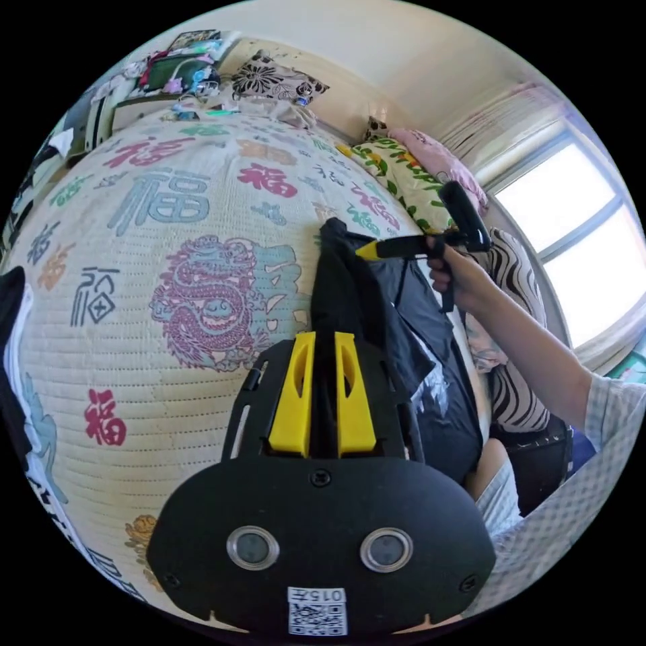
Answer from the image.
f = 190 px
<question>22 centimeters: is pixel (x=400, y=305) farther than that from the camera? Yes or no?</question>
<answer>Yes</answer>
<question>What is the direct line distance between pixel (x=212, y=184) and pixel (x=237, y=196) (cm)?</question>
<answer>Around 5.1 centimeters</answer>
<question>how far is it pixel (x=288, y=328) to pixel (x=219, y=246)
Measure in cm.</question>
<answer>Around 12.7 centimeters</answer>
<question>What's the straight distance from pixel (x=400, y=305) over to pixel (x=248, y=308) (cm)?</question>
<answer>Around 26.4 centimeters</answer>
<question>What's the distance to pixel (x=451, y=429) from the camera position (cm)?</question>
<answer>Around 30.2 centimeters</answer>
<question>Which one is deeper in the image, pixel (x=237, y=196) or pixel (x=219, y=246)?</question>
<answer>Pixel (x=237, y=196)</answer>
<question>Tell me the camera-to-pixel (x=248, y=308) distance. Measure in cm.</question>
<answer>Around 18.0 centimeters</answer>
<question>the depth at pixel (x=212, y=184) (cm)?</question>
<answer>Around 21.1 centimeters</answer>
